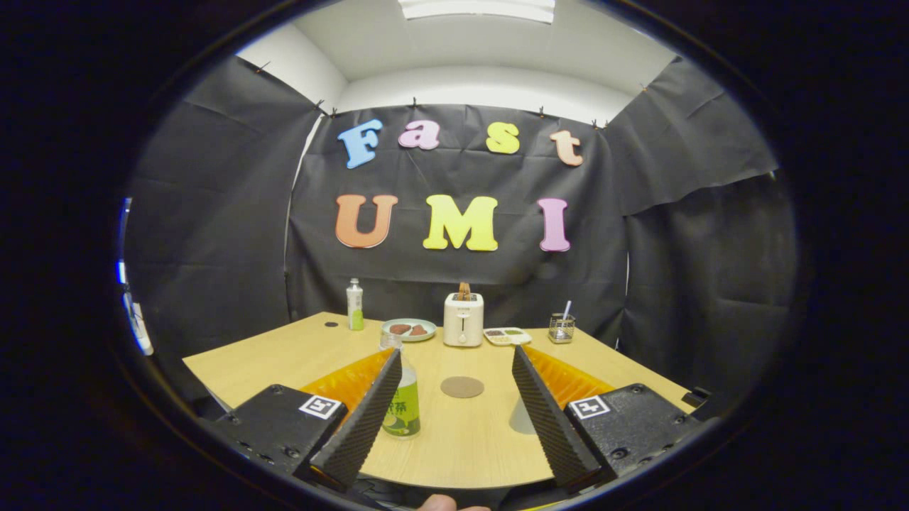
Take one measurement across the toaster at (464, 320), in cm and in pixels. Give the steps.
Actual size ≈ 11.8 cm
Edges: (444, 320), (483, 320)
Apparent size = 483 − 444 = 39 px
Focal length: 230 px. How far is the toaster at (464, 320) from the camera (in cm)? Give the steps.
Depth = focal length × actual size / apparent size = 230 × 11.8 / 39 = 69.6 cm
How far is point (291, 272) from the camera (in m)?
0.87
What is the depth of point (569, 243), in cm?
98.7
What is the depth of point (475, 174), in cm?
98.4
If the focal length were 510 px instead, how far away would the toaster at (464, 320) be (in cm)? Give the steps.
Depth = focal length × actual size / apparent size = 510 × 11.8 / 39 = 154.3 cm
